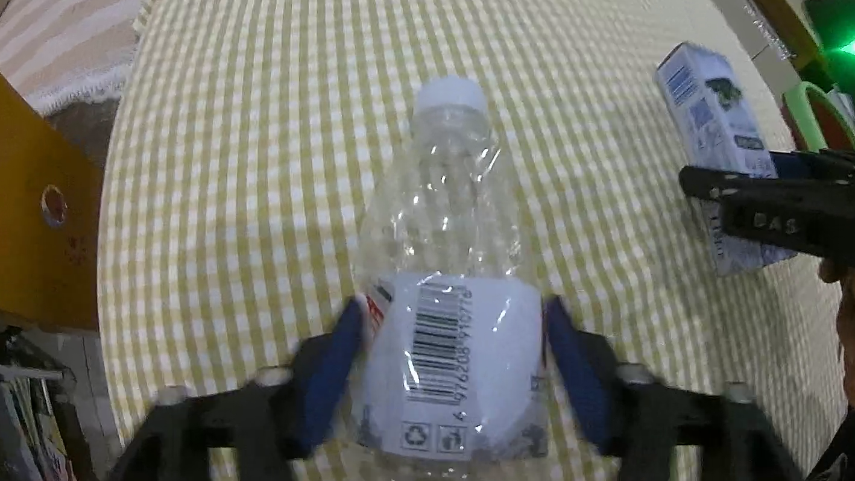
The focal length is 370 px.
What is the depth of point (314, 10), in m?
0.183
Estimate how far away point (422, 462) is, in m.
0.085
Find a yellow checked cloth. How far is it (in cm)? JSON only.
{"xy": [284, 57], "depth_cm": 16.9}
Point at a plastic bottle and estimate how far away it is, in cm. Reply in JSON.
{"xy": [445, 449], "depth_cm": 8.3}
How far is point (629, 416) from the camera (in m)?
0.067
